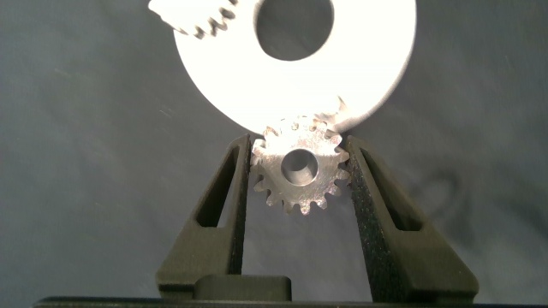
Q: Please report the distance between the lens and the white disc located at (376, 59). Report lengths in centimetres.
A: ~16.6 centimetres
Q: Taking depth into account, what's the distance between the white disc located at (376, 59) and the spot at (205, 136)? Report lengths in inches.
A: ~4.6 inches
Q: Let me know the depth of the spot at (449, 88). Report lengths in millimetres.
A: ~176 millimetres
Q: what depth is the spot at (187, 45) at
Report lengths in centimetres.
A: ~16.7 centimetres
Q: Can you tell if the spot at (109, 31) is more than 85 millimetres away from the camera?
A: yes
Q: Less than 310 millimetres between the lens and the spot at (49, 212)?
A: yes
